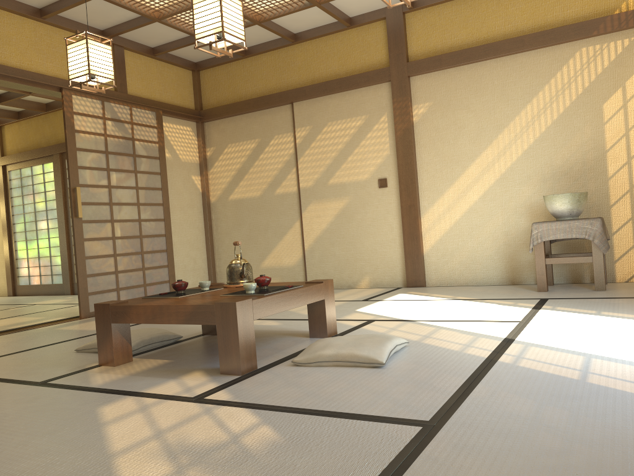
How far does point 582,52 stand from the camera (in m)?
5.02

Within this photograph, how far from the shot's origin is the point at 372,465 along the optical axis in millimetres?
1494

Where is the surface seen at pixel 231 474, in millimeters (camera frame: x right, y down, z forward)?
(-234, 649, 1510)

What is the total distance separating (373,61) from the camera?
237 inches

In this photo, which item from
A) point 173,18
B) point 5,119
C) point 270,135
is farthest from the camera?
point 5,119

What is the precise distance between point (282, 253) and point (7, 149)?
5.72 m

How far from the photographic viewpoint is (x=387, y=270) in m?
6.04

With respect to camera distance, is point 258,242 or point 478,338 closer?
point 478,338

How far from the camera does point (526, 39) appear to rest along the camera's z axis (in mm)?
5182

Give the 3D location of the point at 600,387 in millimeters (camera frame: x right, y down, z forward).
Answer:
(1036, 545, 2003)

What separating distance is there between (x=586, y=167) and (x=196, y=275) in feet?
15.1

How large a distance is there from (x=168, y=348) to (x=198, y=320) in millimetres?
866

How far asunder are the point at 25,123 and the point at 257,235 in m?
4.92

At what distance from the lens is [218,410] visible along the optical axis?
2.09 metres

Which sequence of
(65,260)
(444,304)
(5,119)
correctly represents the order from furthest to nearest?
(5,119)
(65,260)
(444,304)

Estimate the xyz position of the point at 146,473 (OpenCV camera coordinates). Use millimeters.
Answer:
(-485, 669, 1560)

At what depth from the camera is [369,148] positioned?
240 inches

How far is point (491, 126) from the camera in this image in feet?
17.8

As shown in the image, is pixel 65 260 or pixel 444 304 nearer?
pixel 444 304

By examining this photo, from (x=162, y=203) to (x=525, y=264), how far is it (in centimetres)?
403

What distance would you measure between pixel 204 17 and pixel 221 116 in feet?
12.3

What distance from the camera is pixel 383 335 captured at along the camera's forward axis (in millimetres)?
2910

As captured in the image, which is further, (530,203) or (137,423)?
(530,203)
